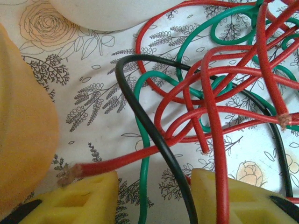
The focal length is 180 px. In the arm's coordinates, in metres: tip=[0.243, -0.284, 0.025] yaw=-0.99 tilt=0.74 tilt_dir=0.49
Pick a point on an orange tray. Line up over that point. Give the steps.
Orange tray: pixel (23, 140)
Where the gripper would land: (153, 177)
Gap right in the picture ~ -0.051 m
Gap up in the picture ~ 0.017 m
Picture right, in the arm's axes = (cos(yaw), sin(yaw)) = (cos(-0.99), sin(-0.99)) = (0.549, -0.836)
Picture up, in the arm's axes = (-sin(yaw), cos(yaw)) = (0.836, 0.549)
Move = gap right * picture right + gap up * picture up = -0.051 * (0.549, -0.836) + 0.017 * (0.836, 0.549) = (-0.014, 0.052) m
Goal = tip + move = (0.243, -0.284) + (-0.014, 0.052) = (0.229, -0.232) m
Distance to move = sqrt((-0.014)**2 + 0.052**2) = 0.054 m
Lined up before moving (within 0.02 m)? 0.054 >= 0.02, so no
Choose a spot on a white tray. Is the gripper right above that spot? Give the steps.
White tray: pixel (107, 9)
Where the gripper would land: (153, 177)
Gap right in the picture ~ -0.025 m
Gap up in the picture ~ 0.088 m
Picture right, in the arm's axes = (cos(yaw), sin(yaw)) = (cos(-0.99), sin(-0.99)) = (0.549, -0.836)
Picture up, in the arm's axes = (-sin(yaw), cos(yaw)) = (0.836, 0.549)
Move = gap right * picture right + gap up * picture up = -0.025 * (0.549, -0.836) + 0.088 * (0.836, 0.549) = (0.060, 0.069) m
Goal = tip + move = (0.243, -0.284) + (0.060, 0.069) = (0.303, -0.215) m
Distance to move = sqrt(0.060**2 + 0.069**2) = 0.091 m
Lined up (within 0.02 m)? 0.091 >= 0.02, so no
